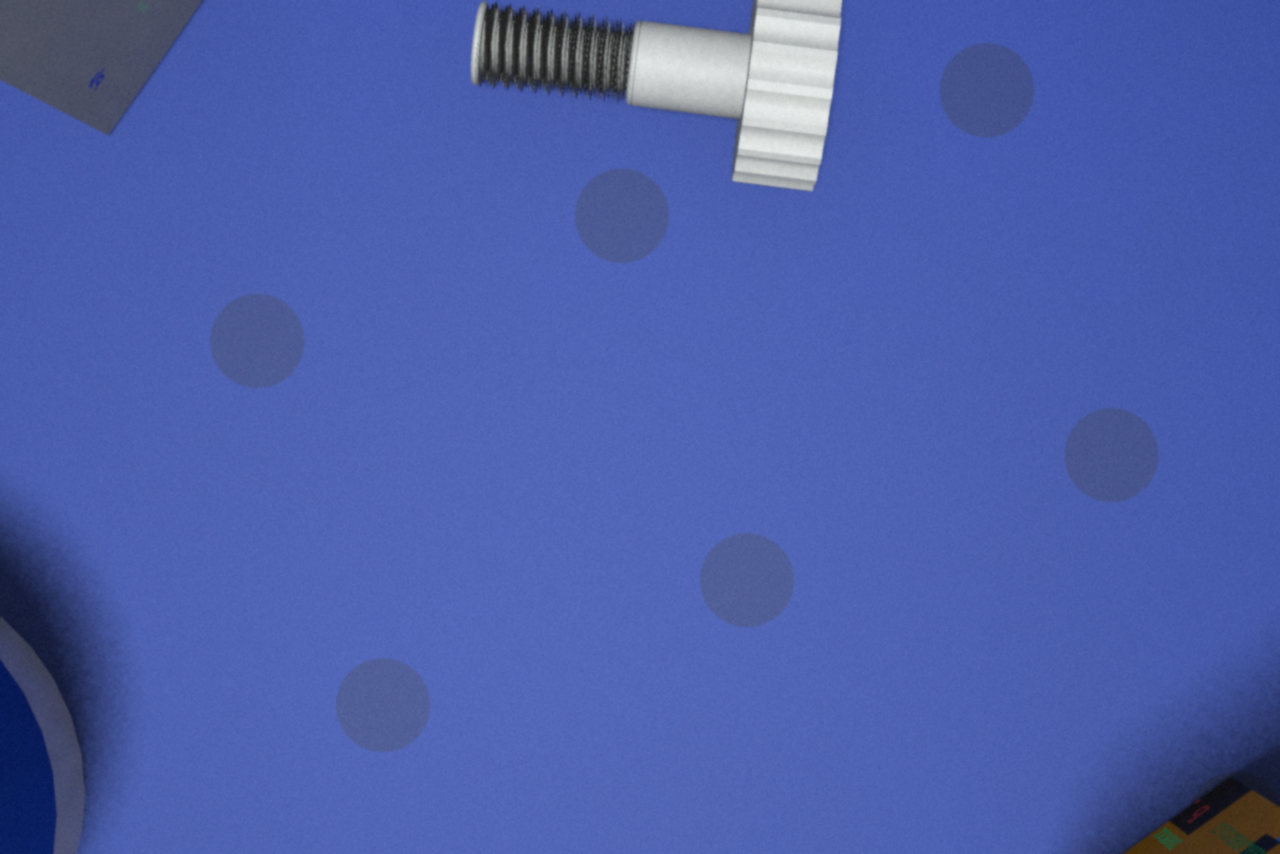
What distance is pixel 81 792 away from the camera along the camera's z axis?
30.3cm

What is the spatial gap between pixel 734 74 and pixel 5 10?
0.314 ft

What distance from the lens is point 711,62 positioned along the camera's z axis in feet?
0.932

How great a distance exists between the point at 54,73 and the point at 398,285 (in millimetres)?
59

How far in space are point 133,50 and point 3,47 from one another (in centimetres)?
4.4

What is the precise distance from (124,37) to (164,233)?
0.106ft

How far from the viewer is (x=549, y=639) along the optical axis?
0.305 m

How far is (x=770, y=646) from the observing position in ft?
1.000

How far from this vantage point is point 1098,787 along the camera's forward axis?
0.305 m

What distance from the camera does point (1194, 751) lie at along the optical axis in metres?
0.305

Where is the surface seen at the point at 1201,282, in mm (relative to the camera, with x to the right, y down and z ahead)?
(81, -21, 304)

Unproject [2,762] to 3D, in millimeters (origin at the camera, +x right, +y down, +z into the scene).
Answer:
(-82, 43, 271)

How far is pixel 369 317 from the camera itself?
0.305 meters

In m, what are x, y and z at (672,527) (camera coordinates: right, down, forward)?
(0.005, 0.015, 0.305)

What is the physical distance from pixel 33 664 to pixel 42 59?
90 mm

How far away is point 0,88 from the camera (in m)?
0.304

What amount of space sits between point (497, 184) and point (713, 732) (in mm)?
85

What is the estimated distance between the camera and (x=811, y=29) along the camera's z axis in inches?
10.90
